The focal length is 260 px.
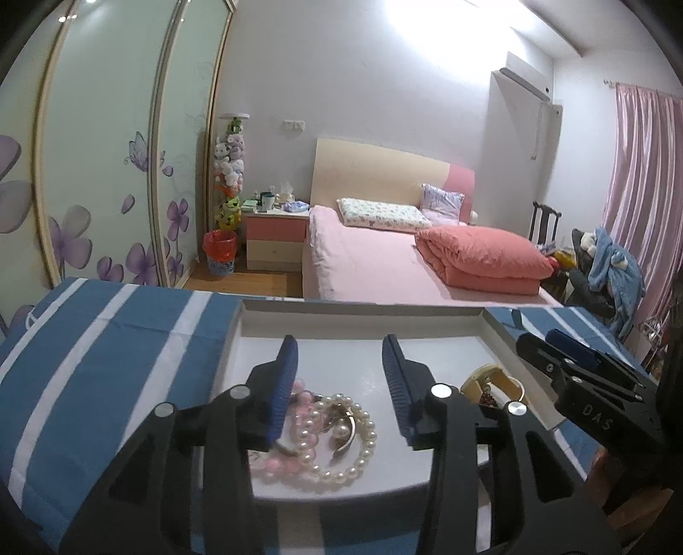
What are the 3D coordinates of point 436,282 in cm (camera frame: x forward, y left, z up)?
(119.7, -45.2, -1.9)

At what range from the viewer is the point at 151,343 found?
227 mm

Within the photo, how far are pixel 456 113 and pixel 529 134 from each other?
104.5 cm

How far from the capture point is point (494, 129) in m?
1.966

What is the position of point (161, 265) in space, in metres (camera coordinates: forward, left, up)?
(1.259, 1.039, 0.076)

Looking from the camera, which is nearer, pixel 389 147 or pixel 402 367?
pixel 402 367

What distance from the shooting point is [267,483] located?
0.443ft

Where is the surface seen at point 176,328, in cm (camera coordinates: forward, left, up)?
(25.9, 19.3, -5.8)

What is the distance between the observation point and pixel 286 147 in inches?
73.45

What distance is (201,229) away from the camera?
1.909 m

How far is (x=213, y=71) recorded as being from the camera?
138.1 cm

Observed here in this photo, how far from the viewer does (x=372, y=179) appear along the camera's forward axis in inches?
79.39

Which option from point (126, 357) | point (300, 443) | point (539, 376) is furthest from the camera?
point (539, 376)

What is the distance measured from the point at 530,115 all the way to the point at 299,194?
2693 millimetres

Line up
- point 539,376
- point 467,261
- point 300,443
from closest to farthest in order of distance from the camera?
point 300,443 → point 539,376 → point 467,261

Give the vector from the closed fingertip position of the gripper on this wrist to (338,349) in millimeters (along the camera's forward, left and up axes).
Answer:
(148, 3, -41)

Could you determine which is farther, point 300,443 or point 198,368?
point 198,368

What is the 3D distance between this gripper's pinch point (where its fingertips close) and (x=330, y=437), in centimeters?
9.9

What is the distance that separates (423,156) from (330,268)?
1.534m

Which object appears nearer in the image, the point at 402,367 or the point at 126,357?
the point at 402,367

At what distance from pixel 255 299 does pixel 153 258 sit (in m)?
1.334

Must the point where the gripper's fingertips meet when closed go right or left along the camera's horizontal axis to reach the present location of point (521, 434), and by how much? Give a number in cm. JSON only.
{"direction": "right", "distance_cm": 5.3}

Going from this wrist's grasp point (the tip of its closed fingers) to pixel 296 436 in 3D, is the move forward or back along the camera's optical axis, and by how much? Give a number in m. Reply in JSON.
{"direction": "forward", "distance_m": 0.038}

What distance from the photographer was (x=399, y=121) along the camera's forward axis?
1879 mm

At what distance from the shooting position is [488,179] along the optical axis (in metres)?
2.201

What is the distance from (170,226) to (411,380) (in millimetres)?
1683

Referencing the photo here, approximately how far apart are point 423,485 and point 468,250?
113.9 cm
